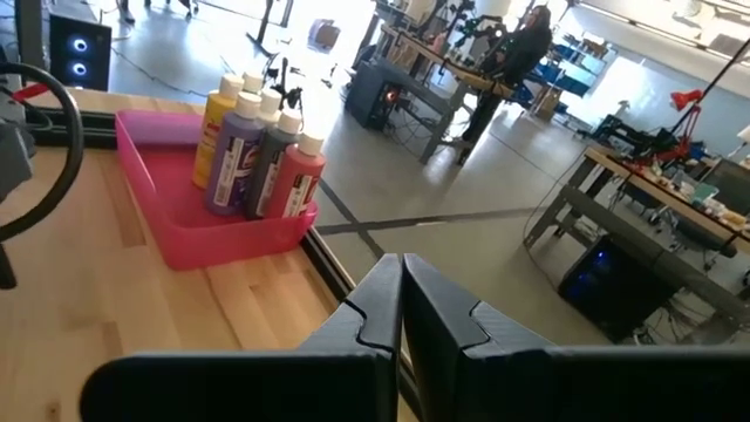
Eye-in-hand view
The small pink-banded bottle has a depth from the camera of 44.0 centimetres.
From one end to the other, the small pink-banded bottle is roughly 10.7 centimetres.
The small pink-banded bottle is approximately 4.6 centimetres in width.
